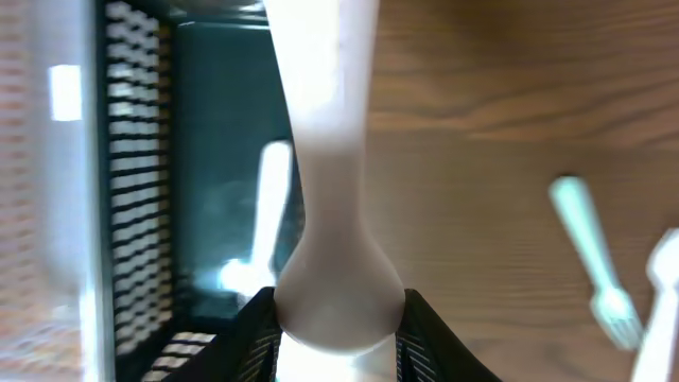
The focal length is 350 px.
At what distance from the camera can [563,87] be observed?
0.28 meters

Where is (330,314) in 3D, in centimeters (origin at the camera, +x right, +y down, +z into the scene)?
(-0.1, 3.0, 8.2)

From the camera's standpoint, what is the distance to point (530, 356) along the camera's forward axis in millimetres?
311

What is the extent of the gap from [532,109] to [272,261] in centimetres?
25.2

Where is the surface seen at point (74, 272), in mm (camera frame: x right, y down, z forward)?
(-243, 77, 317)

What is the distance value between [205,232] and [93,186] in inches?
4.10

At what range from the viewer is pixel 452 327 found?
1.018ft

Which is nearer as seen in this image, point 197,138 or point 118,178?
point 118,178

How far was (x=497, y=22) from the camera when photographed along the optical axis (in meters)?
0.27

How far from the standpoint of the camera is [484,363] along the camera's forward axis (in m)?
0.31

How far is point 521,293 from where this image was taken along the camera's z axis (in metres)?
0.30

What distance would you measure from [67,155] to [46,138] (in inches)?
0.80

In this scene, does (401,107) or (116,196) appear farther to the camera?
(401,107)

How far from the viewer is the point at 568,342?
1.007 feet

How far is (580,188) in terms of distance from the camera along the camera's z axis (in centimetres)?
28.6

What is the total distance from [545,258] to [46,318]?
0.45 m

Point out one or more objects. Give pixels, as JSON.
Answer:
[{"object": "white spoon", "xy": [324, 138]}]
